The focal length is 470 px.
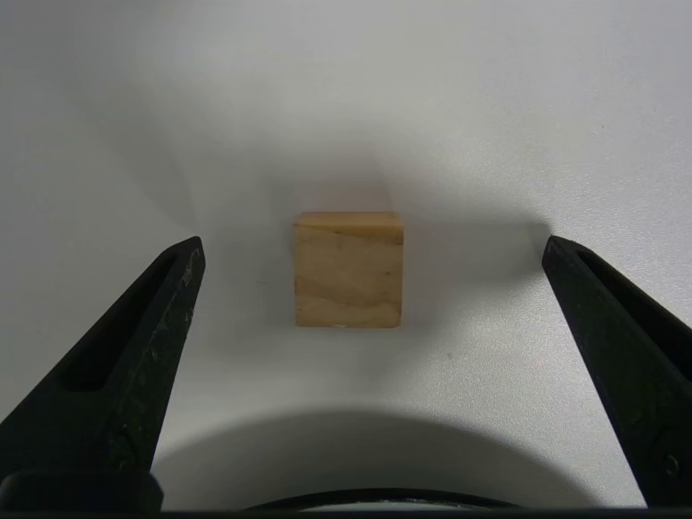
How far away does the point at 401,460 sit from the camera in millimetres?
147

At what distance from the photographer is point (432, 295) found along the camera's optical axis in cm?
13.7

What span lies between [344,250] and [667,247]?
9.4cm

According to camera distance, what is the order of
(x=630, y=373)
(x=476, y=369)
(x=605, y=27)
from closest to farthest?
1. (x=630, y=373)
2. (x=605, y=27)
3. (x=476, y=369)

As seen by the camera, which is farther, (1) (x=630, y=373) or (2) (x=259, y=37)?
(2) (x=259, y=37)

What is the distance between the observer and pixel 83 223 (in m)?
0.136

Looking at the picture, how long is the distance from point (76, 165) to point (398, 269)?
0.324 feet

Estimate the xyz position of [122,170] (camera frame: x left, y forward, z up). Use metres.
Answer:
(0.065, 0.132, 0.026)

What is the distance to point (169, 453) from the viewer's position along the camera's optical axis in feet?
0.496

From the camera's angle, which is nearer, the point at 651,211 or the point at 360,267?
the point at 360,267

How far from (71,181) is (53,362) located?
0.195ft

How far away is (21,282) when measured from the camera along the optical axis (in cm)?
14.1

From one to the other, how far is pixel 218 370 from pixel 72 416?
0.079 metres

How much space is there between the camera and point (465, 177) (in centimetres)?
12.9

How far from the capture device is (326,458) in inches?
5.83

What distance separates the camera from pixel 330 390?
14.5 centimetres

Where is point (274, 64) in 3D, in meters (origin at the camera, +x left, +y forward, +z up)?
(0.019, 0.124, 0.052)

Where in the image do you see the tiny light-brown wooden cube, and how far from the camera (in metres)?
(348, 270), 0.106 metres
